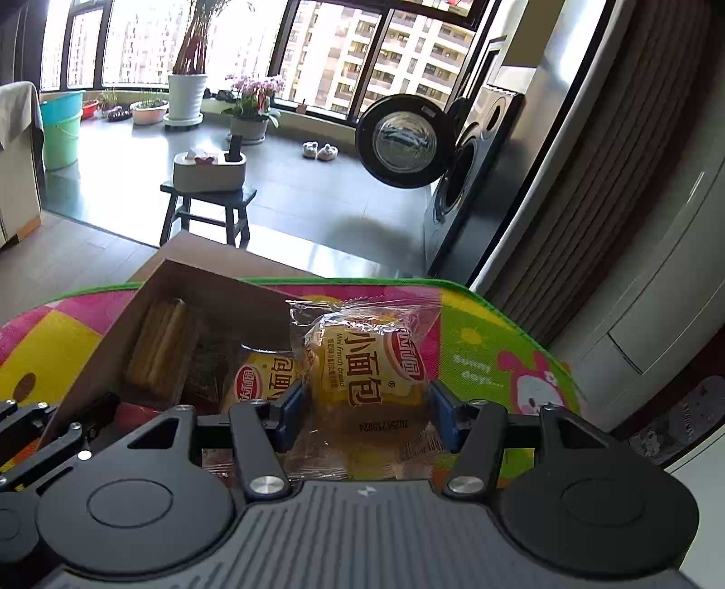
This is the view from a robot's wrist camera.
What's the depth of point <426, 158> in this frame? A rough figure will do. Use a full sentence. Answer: Judging by eye, point <426, 158> is 5 ft from the camera.
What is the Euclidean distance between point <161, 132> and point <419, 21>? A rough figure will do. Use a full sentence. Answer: distance from point <161, 132> to point <419, 21> is roughly 6 ft
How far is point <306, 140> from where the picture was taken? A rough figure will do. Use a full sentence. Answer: From where the picture was taken, point <306, 140> is about 7 ft away.
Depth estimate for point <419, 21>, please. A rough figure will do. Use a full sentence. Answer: Along the camera's viewing axis, point <419, 21> is 6 ft out.
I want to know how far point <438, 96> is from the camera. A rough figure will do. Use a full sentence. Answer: The distance from the camera to point <438, 96> comes out to 7 ft.
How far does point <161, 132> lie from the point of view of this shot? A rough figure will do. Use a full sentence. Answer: The depth of point <161, 132> is 6 ft.
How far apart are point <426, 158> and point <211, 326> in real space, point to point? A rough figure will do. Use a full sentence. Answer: Measured in 3D, the distance from point <426, 158> to point <211, 326> is 5 ft.
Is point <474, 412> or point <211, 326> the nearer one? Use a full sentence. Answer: Of point <474, 412> and point <211, 326>, nearest the camera position is point <474, 412>.
